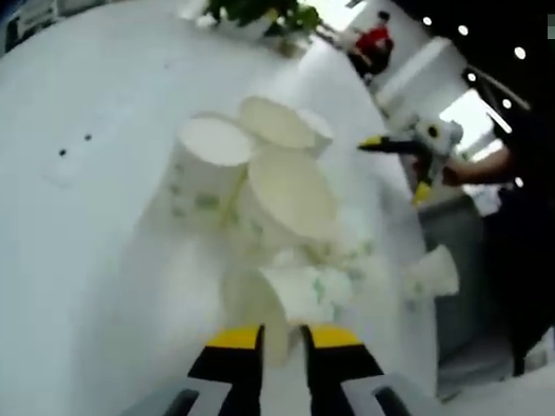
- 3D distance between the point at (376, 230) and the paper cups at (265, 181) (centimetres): 25.8
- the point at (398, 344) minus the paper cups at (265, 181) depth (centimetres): 9.6
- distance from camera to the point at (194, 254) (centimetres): 17.6
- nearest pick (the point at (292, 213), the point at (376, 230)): point at (292, 213)
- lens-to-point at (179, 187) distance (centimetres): 14.2
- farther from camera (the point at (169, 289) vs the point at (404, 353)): point at (404, 353)
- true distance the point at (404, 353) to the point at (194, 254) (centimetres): 31.3
